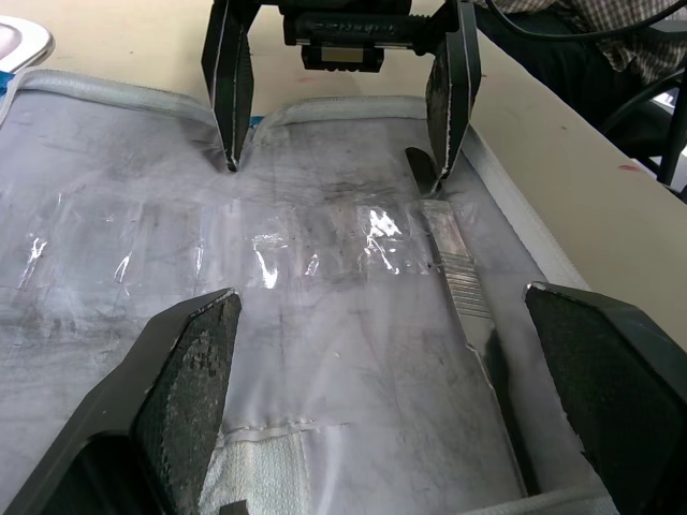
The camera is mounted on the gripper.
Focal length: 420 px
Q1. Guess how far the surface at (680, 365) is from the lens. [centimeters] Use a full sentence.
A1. From the look of it, the surface at (680, 365) is 6.1 centimetres from the camera.

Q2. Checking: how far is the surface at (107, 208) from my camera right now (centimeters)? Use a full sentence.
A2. From the look of it, the surface at (107, 208) is 13.2 centimetres from the camera.

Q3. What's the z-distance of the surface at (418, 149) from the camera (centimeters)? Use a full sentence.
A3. From where the picture was taken, the surface at (418, 149) is about 16.4 centimetres away.

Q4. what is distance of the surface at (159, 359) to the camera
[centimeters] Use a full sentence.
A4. From the look of it, the surface at (159, 359) is 6.4 centimetres from the camera.

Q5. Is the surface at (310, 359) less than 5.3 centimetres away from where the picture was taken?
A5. no

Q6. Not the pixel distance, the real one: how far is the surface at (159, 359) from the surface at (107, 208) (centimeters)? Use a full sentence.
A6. A string stretched from the surface at (159, 359) to the surface at (107, 208) would measure 8.7 centimetres.

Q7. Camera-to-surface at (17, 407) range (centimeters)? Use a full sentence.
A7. The surface at (17, 407) lies at roughly 8.6 centimetres from the camera.

